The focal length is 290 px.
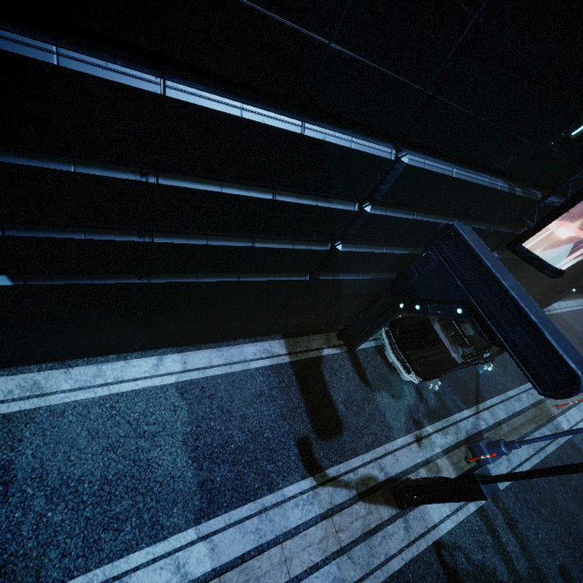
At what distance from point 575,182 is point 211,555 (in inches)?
438

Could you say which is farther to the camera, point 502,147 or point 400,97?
point 502,147

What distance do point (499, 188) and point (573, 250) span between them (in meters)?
7.87

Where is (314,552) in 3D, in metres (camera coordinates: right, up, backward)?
(0.47, -5.32, -5.94)

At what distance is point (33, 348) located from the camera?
5.44m

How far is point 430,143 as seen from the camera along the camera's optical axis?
14.5ft

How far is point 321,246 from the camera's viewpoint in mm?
5414

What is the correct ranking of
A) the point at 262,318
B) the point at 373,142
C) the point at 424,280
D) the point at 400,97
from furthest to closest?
the point at 262,318
the point at 424,280
the point at 373,142
the point at 400,97

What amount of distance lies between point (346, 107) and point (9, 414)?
7.57 meters

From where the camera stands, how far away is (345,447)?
7.53m

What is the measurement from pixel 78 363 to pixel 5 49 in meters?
5.85

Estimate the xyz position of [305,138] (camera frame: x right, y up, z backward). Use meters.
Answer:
(0.17, 1.81, -3.44)

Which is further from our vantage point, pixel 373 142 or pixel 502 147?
pixel 502 147

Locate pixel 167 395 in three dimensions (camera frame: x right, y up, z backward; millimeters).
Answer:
(-2801, -2350, -6566)

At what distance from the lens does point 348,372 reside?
8.98m

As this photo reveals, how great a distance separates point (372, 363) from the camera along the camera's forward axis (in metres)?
9.58

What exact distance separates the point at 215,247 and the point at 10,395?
5011 millimetres

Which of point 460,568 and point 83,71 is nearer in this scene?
point 83,71

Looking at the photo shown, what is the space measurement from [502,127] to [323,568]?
28.7ft

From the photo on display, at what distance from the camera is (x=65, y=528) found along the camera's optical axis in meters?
4.80

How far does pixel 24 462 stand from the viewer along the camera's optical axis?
5055 mm

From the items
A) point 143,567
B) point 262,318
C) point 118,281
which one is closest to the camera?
point 118,281

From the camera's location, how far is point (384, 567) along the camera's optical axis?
6301 millimetres
